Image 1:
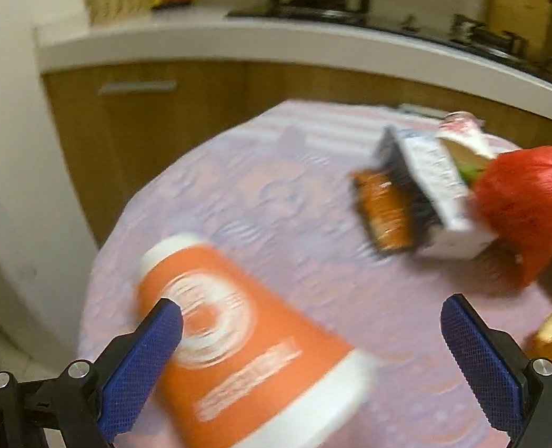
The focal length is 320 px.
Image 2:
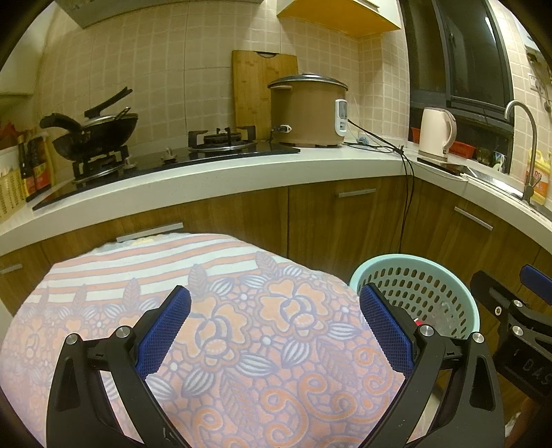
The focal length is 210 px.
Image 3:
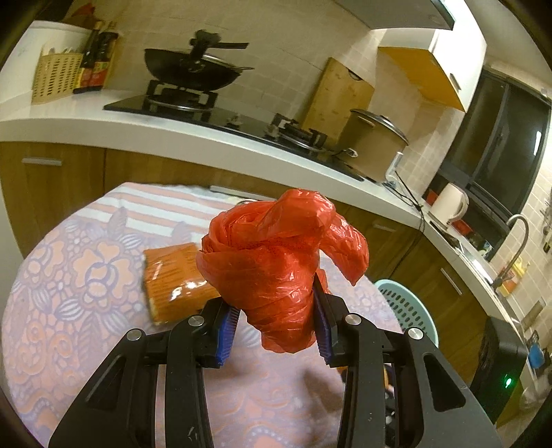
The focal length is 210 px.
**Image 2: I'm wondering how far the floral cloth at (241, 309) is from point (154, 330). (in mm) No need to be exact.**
roughly 169 millimeters

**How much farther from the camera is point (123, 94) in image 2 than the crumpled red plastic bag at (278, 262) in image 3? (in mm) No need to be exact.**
326 millimeters

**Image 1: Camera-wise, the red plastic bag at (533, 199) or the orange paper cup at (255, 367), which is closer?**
the orange paper cup

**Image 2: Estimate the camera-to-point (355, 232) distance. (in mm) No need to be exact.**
roughly 607 millimeters

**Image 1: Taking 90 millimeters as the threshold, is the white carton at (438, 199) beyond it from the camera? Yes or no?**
yes

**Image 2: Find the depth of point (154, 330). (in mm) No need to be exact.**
roughly 64 millimeters

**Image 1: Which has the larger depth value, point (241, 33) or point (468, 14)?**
point (468, 14)

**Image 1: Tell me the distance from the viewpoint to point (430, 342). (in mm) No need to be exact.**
roughly 174 millimeters

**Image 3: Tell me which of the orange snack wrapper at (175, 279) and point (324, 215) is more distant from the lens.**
the orange snack wrapper at (175, 279)

